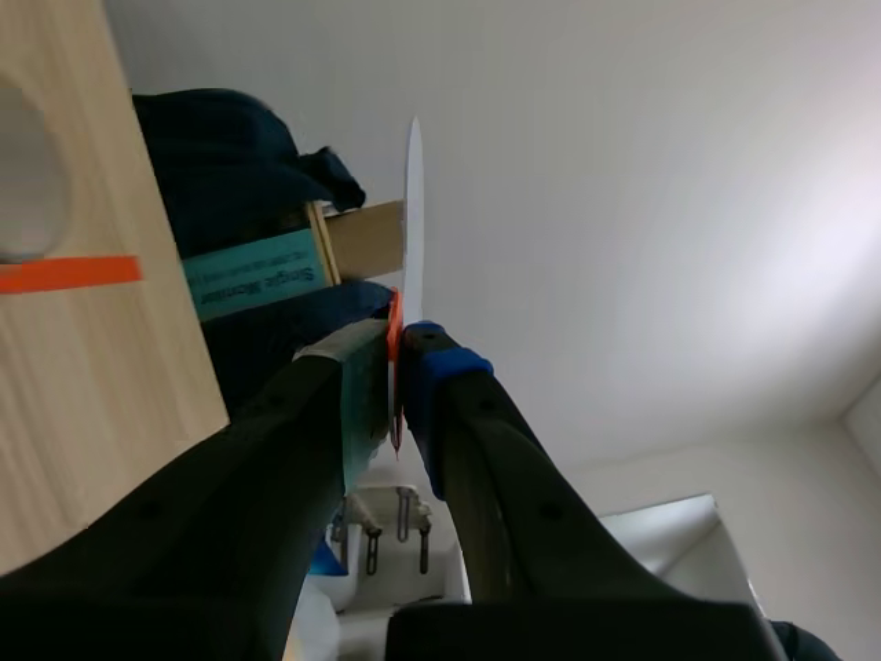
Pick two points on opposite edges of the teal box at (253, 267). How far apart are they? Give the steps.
Actual span: about 6.5 cm
Edge pixels: (247, 244), (263, 305)
Apparent span = sqrt((263 - 247)^2 + (305 - 244)^2) = 63 px
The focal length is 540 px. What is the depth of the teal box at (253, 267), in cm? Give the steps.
Distance = focal length * actual span / apparent span = 540 * 6.5 / 63 = 55.7 cm
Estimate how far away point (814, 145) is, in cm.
105.5
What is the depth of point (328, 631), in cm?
206.2
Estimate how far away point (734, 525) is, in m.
2.132
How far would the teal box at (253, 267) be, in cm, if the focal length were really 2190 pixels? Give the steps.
Distance = focal length * actual span / apparent span = 2190 * 6.5 / 63 = 226.0 cm
